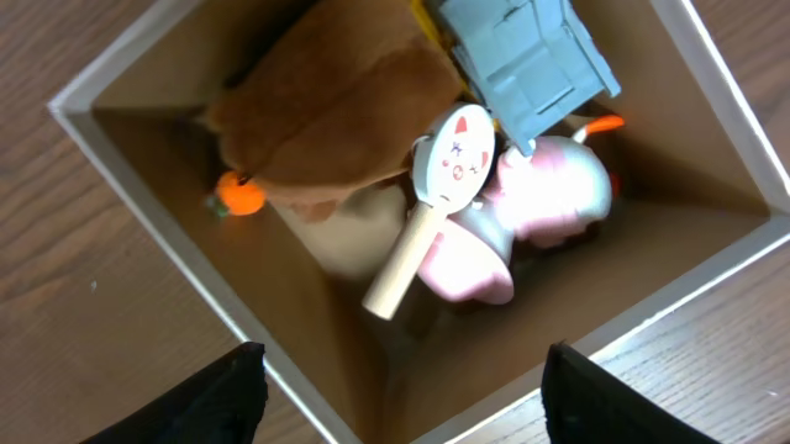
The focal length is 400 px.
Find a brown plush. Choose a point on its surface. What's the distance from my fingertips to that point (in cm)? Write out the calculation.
Where the fingertips would meet: at (394, 364), depth ≈ 9.5 cm
Brown plush: at (333, 112), depth ≈ 15.2 cm
Forward = object depth - fingertip depth = 15.2 - 9.5 = 5.7 cm
Right of the fingertips ≈ -2.3 cm
Down from the fingertips ≈ -7.5 cm
Total distance = √(forward² + right² + down²) = √(5.7² + (-2.3)² + (-7.5)²) = 9.7 cm
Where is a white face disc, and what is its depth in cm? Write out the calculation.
Location: (432, 202)
Opposite edges: (369, 310), (481, 107)
Apparent size = √((481 - 369)² + (310 - 107)²) = 232 px
True size ≈ 9.9 cm
Depth = focal length · true size / apparent size = 400 · 9.9 / 232 = 17.1 cm
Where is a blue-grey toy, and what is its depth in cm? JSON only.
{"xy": [525, 56], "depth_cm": 15.7}
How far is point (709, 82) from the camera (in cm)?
12.6
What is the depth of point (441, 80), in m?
0.158
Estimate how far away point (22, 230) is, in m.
0.249
